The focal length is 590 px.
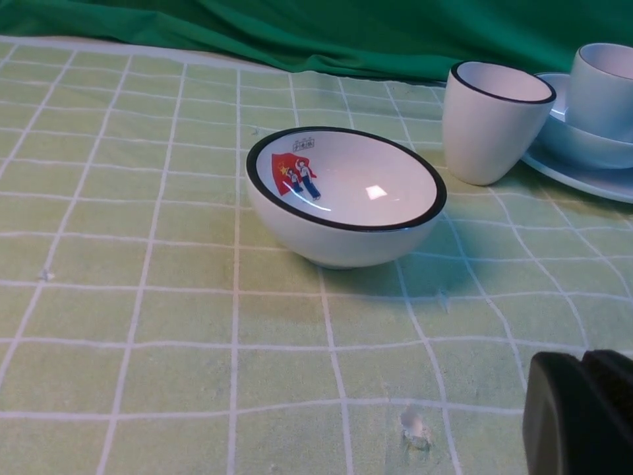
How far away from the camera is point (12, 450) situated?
0.227m

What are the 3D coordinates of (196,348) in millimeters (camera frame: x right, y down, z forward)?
(-55, 51, 277)

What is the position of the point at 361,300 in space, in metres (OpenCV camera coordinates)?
(0.024, 0.034, 0.320)

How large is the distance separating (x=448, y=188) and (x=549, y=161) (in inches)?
3.64

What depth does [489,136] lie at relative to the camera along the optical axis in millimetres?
409

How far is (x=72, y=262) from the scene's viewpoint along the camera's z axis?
314mm

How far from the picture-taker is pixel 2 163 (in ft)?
1.245

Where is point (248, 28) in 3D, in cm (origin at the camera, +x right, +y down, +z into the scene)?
(-6.5, -19.9, 57.7)

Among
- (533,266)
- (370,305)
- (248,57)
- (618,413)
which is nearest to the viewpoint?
(618,413)

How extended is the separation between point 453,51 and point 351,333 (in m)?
0.404

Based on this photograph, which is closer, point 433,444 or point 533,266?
point 433,444

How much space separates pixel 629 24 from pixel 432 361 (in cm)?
49.9

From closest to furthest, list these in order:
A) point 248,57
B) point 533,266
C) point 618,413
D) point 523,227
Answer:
point 618,413, point 533,266, point 523,227, point 248,57

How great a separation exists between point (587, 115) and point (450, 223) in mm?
157

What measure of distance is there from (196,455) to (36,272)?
0.135 metres

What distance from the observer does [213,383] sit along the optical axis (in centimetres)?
26.2

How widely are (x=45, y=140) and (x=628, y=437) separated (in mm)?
404

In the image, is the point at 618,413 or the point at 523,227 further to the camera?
the point at 523,227

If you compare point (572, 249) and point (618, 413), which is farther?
point (572, 249)

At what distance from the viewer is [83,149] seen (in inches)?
16.03

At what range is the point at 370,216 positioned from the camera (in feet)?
1.190

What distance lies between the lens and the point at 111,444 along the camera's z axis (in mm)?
233

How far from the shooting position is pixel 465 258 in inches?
14.48
